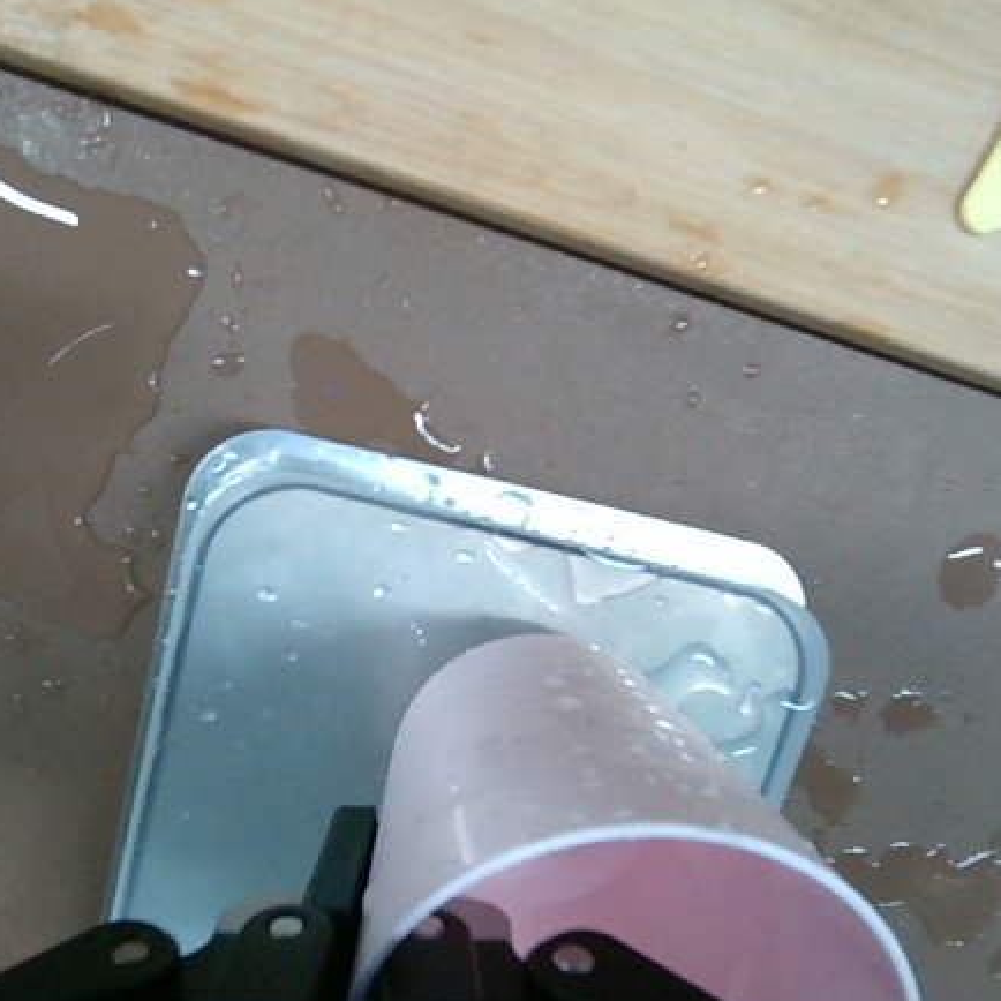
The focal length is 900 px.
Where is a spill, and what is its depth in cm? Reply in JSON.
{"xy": [969, 575], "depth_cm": 23.8}
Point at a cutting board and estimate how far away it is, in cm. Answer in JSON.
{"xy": [776, 153], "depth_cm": 19.5}
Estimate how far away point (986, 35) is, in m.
0.193
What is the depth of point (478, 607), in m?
0.187
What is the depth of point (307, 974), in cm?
11.0
